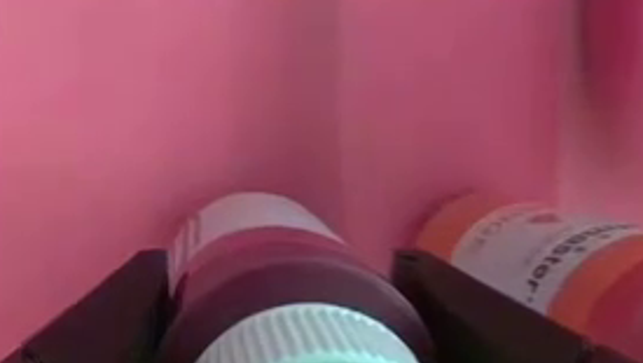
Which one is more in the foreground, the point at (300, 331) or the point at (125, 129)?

The point at (300, 331)

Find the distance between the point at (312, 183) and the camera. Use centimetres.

Around 16.8 centimetres

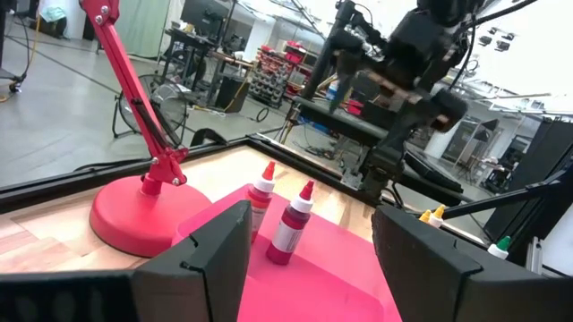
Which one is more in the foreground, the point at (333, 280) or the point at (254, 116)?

The point at (333, 280)

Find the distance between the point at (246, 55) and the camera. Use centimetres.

Around 445.9 centimetres

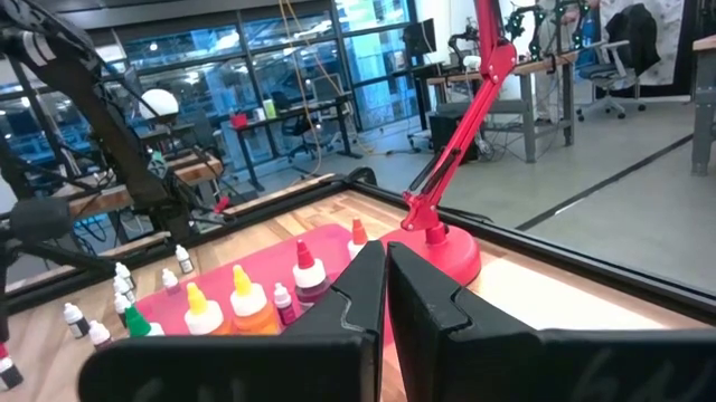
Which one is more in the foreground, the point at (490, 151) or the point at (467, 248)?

The point at (467, 248)

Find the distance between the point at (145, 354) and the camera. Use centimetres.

Around 3.4 centimetres

